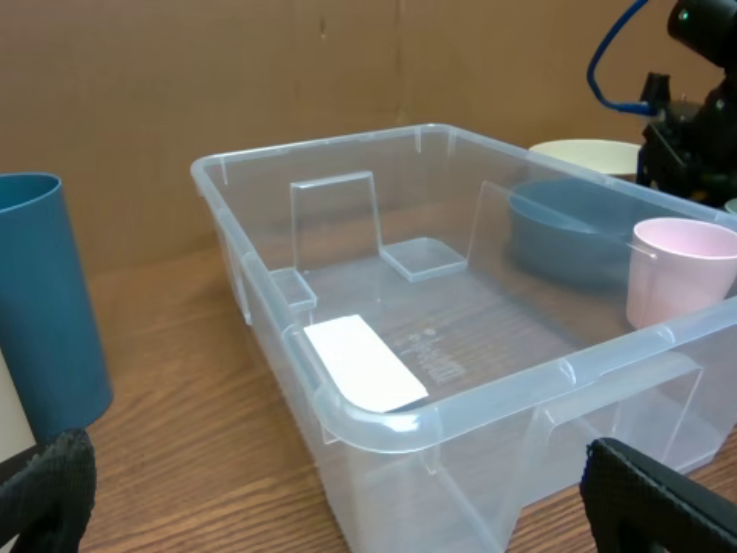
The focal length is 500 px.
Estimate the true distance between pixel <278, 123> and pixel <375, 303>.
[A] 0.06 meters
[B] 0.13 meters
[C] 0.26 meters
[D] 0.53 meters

[C] 0.26 meters

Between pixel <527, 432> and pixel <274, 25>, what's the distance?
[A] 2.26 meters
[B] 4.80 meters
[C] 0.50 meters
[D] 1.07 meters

[C] 0.50 meters

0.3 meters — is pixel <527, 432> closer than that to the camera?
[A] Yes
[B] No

[A] Yes

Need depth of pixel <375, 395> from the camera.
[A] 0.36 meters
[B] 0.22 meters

[A] 0.36 meters

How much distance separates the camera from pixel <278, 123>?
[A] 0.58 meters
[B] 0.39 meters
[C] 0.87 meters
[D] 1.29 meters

[A] 0.58 meters

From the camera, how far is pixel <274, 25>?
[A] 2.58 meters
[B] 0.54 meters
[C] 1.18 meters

[B] 0.54 meters

